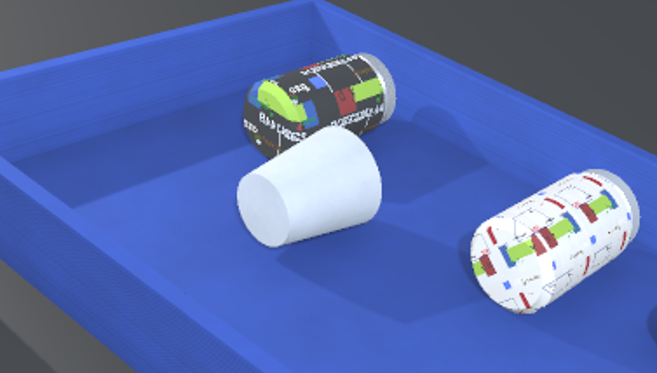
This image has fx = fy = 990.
1. how far between the cup near (311,189) and the jar near (555,239)
(in meters)
Roughly 0.175 m.
2. Depth-wise, which is further back, point (107,131) or point (47,291)?
Point (107,131) is deeper.
3. what is distance of the cup near (311,189) to the camera
(in meters)
About 0.708 m.
4. What depth does the camera see the jar near (555,239) at? (in meters)
0.664 m from the camera.
5. how far away is point (68,236) from the camera in this shot
(in meters)
Estimated at 0.632 m.
6. Does point (494,281) sit beyond the 0.5 m mark from the camera? Return a boolean.
true
7. So how far away from us is point (452,46) in this picture? (in meters)
Roughly 1.116 m from the viewpoint.
8. Quick one: depth of point (283,345)? (in meters)
Approximately 0.653 m.
